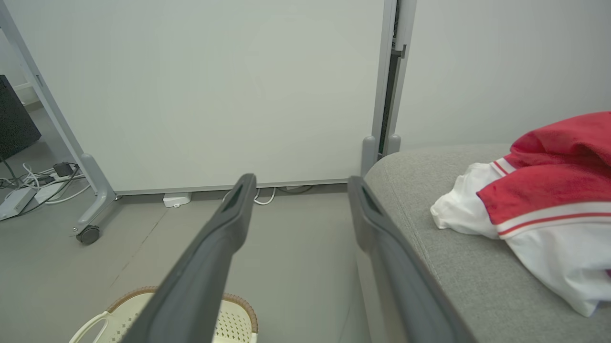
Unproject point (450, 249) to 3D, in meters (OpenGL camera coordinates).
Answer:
(0.163, -0.089, -0.253)

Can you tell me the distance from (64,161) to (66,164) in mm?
55

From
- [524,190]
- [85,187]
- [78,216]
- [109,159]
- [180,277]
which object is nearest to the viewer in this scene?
[180,277]

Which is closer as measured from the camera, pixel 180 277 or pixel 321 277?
pixel 180 277

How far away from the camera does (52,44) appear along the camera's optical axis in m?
0.580

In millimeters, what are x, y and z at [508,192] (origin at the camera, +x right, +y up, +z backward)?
(202, -22, -222)

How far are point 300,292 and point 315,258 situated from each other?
0.106 meters

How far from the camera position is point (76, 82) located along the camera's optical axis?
637 millimetres

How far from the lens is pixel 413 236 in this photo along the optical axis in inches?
11.49

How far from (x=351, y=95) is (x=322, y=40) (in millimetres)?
167

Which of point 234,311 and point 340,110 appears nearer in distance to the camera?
point 234,311

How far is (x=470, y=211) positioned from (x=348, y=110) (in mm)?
491

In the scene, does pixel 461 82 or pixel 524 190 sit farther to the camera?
pixel 461 82

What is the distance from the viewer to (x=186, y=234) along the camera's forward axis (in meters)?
0.761

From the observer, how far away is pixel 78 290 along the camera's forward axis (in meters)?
0.608

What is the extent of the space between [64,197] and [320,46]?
48.13 inches

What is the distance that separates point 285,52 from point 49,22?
613 millimetres

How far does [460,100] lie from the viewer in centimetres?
67.5

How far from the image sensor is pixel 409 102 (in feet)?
2.249

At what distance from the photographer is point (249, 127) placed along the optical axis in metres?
0.724

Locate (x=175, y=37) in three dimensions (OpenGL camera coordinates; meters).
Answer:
(-0.325, 0.339, -0.583)

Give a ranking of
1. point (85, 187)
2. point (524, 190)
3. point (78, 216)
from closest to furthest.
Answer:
point (524, 190)
point (78, 216)
point (85, 187)

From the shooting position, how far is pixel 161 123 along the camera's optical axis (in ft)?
2.333
